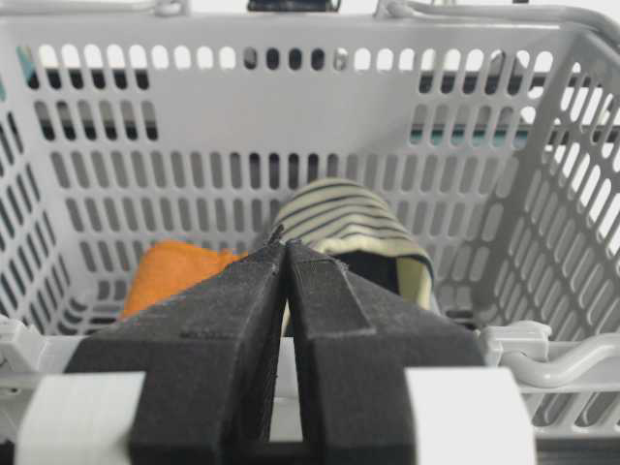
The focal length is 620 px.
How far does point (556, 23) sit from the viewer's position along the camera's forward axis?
0.364 m

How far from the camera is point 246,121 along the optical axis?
0.405 metres

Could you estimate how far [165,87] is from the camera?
0.388 meters

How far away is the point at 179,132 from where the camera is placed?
41.0 cm

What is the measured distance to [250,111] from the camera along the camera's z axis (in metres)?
0.400

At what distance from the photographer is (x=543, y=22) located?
14.41 inches

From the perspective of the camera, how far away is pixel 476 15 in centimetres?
36.3
